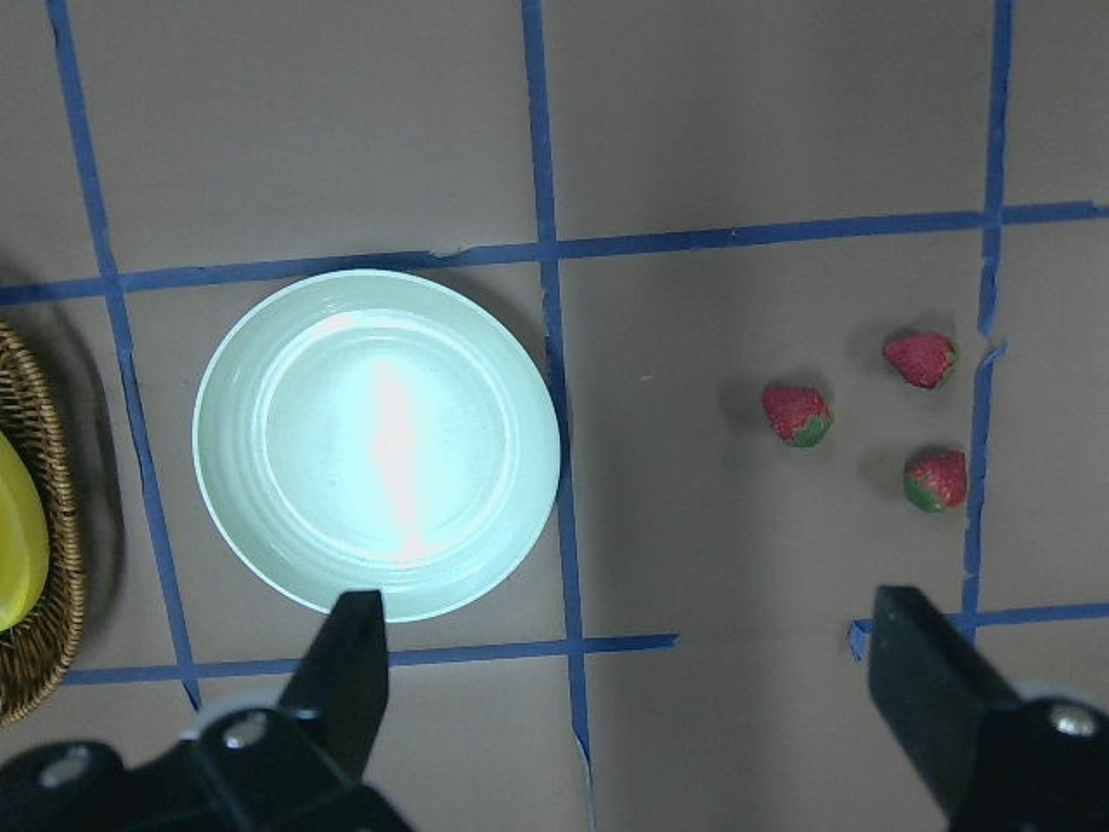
Is the red strawberry at pixel 799,415 narrow enough for the fingers, given they open to 8 centimeters? True or false? -> true
Which horizontal direction in the frame leads the mint-green plate at pixel 375,429 to the red strawberry at pixel 799,415? -> right
